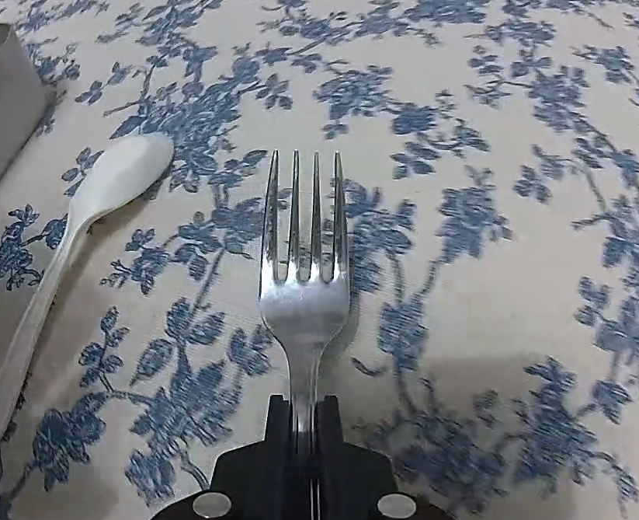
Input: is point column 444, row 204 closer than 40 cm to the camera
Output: Yep.
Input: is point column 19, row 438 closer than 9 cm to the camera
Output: Nope.
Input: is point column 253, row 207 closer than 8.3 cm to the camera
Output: Nope.
